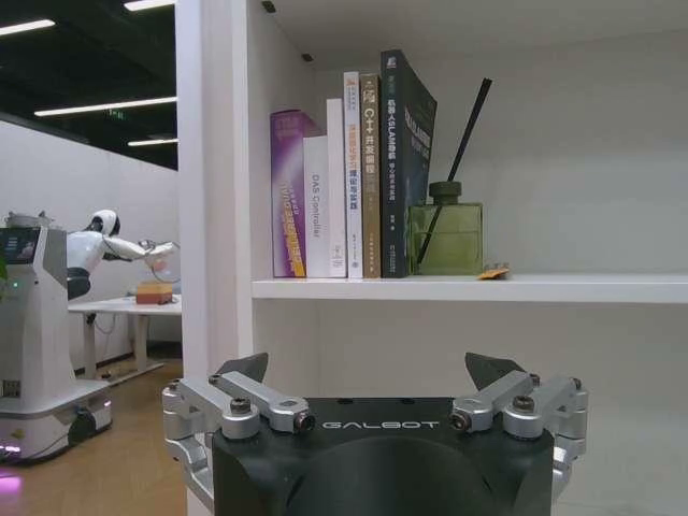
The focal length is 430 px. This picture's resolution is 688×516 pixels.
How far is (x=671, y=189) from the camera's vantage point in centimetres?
57.3

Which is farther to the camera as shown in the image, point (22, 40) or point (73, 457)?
point (22, 40)

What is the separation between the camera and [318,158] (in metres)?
0.502

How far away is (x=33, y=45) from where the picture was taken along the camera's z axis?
5.007m

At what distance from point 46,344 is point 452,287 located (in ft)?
8.267

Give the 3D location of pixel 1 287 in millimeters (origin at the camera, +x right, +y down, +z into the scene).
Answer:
(-1659, 106, 2022)

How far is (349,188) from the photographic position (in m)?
0.489

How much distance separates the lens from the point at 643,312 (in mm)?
586

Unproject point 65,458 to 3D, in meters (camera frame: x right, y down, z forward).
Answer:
(-1.521, 1.045, 2.275)

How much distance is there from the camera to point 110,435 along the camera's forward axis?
8.284 ft

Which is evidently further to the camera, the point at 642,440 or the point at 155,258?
the point at 155,258

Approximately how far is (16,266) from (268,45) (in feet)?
7.622

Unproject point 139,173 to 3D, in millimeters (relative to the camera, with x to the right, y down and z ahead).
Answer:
(-2114, -940, 4304)

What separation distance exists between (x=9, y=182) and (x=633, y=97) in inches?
151.83

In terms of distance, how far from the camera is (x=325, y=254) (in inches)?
19.83

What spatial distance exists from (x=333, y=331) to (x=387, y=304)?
10.0 centimetres

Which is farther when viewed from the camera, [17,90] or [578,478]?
[17,90]

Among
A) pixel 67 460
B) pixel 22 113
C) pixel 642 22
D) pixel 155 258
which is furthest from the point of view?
pixel 22 113

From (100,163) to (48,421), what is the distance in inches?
99.28

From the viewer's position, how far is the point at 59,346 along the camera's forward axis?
7.584ft

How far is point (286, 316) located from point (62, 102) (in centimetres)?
701.8

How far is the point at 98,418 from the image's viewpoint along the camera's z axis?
2.534m

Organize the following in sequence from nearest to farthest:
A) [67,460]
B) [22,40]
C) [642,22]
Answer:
[642,22], [67,460], [22,40]
